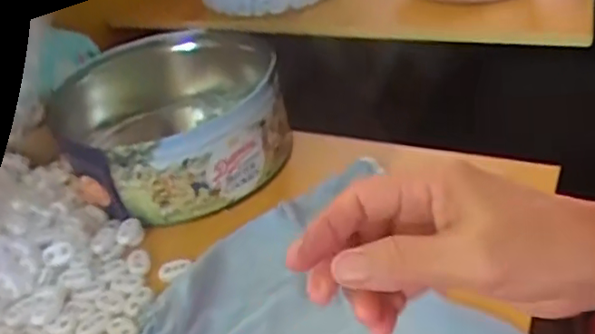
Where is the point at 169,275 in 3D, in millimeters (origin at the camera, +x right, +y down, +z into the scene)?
(-85, 72, 406)

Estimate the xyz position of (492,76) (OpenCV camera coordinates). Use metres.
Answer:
(0.228, -0.106, 0.714)

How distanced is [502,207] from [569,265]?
0.119ft

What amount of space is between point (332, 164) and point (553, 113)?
30.1 centimetres

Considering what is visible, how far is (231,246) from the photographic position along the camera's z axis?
41.0cm

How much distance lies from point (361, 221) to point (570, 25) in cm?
71.3

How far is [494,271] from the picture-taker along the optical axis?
0.846ft

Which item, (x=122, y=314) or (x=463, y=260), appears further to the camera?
(x=122, y=314)

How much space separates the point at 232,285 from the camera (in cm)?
39.2

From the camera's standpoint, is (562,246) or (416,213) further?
(416,213)

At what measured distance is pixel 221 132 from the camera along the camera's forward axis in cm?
43.8

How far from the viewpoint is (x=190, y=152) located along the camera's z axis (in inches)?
16.72

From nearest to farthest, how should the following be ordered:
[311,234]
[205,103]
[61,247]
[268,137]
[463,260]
[463,260] → [311,234] → [61,247] → [268,137] → [205,103]

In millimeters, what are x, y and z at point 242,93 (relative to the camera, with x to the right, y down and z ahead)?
(-53, -71, 588)

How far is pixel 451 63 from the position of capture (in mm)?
701

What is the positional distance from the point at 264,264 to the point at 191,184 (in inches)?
3.18

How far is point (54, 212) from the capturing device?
0.445 m

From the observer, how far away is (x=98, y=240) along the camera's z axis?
43.4 cm

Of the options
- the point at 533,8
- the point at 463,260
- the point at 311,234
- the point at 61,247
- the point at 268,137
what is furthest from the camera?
the point at 533,8

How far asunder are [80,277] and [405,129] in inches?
22.09

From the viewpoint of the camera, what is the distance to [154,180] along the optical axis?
42.8cm

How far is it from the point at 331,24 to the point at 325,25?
18 millimetres
